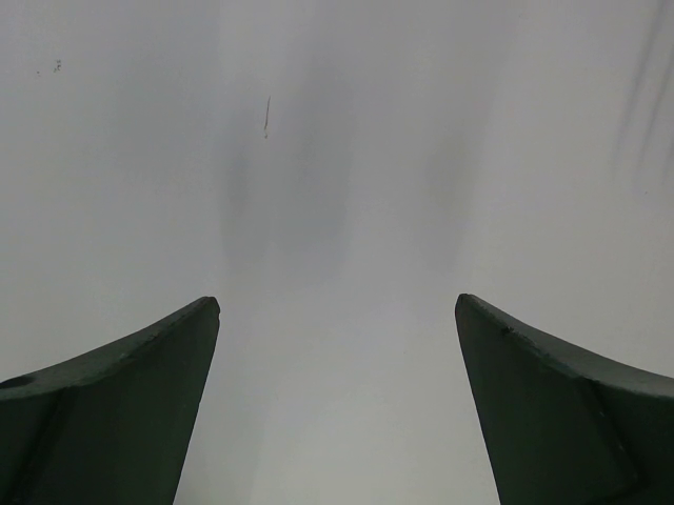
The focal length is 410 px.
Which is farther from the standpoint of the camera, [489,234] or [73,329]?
[73,329]

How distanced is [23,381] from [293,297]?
0.201 m

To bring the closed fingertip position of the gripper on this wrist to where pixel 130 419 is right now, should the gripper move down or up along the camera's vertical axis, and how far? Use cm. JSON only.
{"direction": "down", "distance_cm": 1.7}

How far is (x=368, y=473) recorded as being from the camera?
29.9 centimetres

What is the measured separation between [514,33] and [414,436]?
269mm

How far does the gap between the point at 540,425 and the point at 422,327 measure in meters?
0.189

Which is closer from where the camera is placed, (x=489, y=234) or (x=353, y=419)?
(x=489, y=234)

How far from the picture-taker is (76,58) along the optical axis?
25.2cm

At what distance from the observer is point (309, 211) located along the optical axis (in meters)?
0.264

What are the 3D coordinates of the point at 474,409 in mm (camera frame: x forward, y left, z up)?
(286, -93, -108)

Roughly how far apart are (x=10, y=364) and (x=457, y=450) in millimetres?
328

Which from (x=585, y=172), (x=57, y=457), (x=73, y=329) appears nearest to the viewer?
(x=57, y=457)

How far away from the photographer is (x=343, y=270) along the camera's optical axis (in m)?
0.271

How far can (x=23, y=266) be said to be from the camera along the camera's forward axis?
279 millimetres

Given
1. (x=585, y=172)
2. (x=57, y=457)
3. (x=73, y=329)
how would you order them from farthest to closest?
(x=73, y=329) > (x=585, y=172) > (x=57, y=457)

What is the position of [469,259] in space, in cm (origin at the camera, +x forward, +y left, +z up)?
(26.6, -8.3, -0.2)

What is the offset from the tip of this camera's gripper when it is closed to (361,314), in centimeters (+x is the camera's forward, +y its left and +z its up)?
(12.7, -1.6, -2.1)

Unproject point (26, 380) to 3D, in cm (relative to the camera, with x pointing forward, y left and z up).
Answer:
(7.6, 5.8, -2.3)

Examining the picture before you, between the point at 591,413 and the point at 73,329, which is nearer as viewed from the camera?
the point at 591,413

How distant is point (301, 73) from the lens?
0.248m

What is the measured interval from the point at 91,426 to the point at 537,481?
9.2cm

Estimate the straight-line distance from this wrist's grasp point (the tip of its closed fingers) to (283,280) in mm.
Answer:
129

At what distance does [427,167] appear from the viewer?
256 millimetres

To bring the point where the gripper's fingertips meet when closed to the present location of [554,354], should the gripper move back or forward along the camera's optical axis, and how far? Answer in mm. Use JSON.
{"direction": "back", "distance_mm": 59}

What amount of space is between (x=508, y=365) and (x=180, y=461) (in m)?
0.094

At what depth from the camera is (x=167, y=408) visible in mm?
106

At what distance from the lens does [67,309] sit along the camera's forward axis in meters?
0.284
